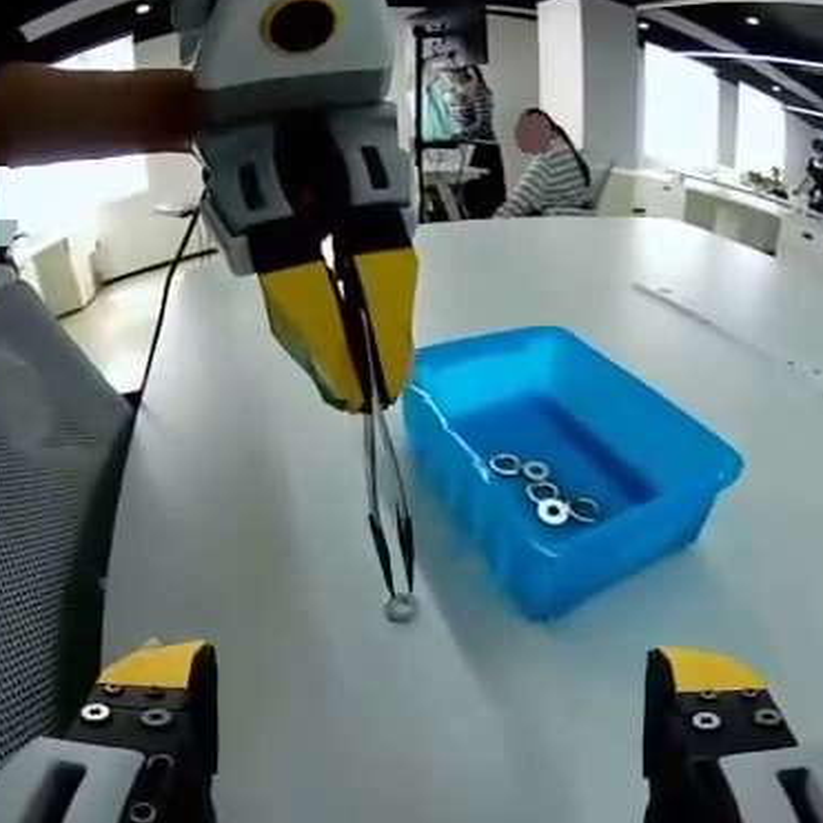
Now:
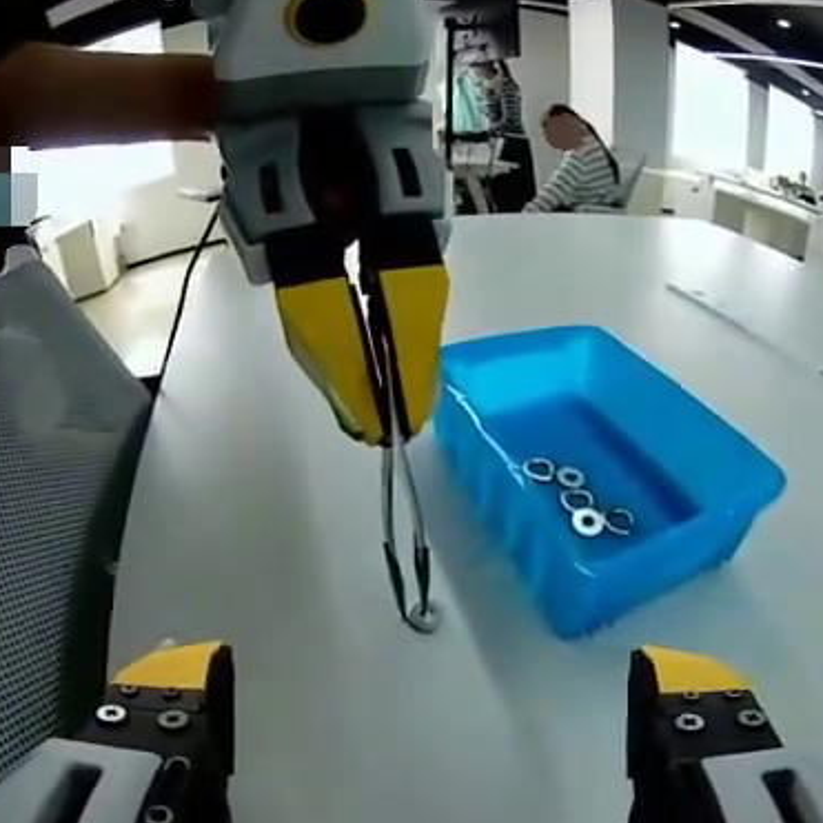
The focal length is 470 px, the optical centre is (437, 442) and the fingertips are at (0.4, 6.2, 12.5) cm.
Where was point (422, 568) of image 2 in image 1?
[406, 544]
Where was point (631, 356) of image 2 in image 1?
[593, 354]
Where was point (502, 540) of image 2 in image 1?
[470, 532]
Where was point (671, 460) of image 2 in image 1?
[632, 450]
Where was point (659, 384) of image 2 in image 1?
[621, 381]
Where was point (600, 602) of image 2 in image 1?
[565, 586]
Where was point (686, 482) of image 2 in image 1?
[647, 470]
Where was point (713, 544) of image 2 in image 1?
[674, 526]
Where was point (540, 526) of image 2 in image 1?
[506, 518]
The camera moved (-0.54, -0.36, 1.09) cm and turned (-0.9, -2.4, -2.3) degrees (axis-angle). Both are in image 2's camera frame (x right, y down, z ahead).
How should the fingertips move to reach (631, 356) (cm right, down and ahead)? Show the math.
Match in image 1: (593, 354)
Lens distortion: too large to triangulate
Estimated depth ≈ 25.8 cm
Right of the camera ≈ 11.4 cm
Down from the camera ≈ -5.1 cm
From the fingertips = (right, down, depth) - fingertips = (11.4, -5.1, 25.8) - (0.4, 6.2, 12.5) = (11.0, -11.3, 13.3) cm
Between the fingers? no
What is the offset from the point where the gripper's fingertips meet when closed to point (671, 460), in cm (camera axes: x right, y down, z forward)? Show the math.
Match in image 1: (632, 450)
Lens distortion: too large to triangulate
Estimated depth ≈ 23.7 cm
Right of the camera ≈ 12.9 cm
Down from the camera ≈ 1.0 cm
From the fingertips = (right, down, depth) - fingertips = (12.9, 1.0, 23.7) - (0.4, 6.2, 12.5) = (12.5, -5.2, 11.2) cm
Between the fingers? no
